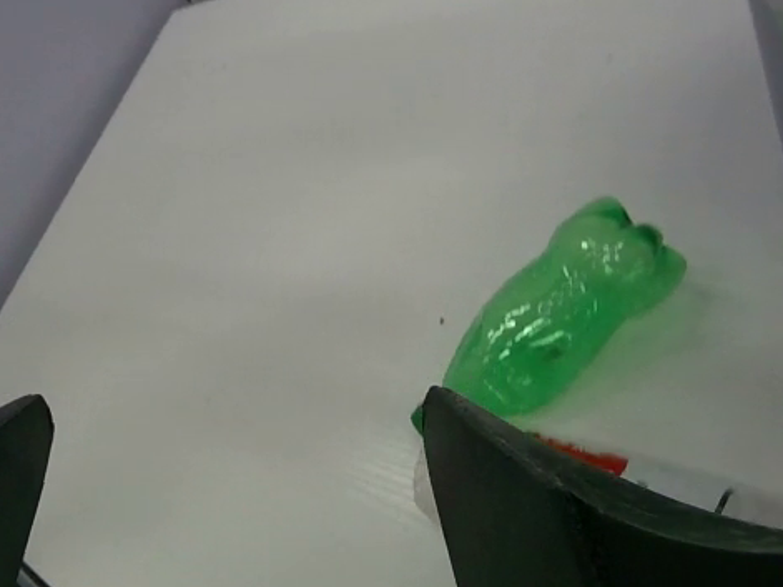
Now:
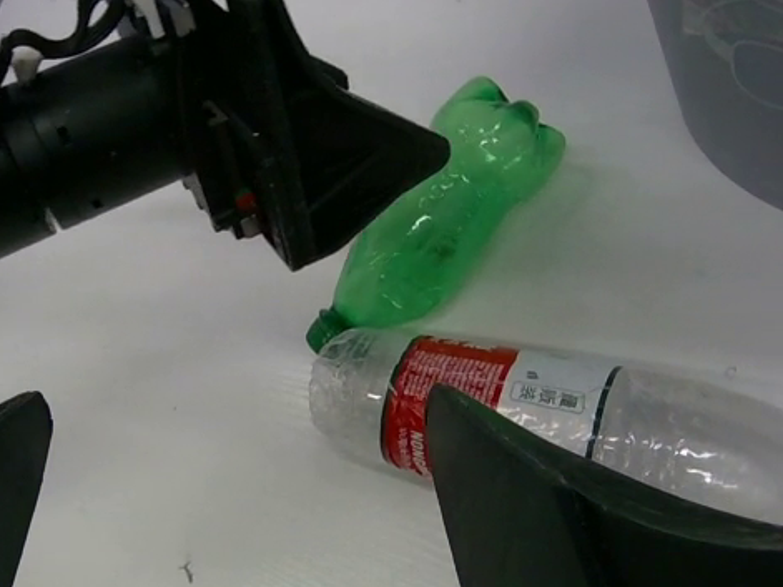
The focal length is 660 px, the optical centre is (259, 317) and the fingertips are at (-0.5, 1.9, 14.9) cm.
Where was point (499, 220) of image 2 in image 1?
[613, 330]
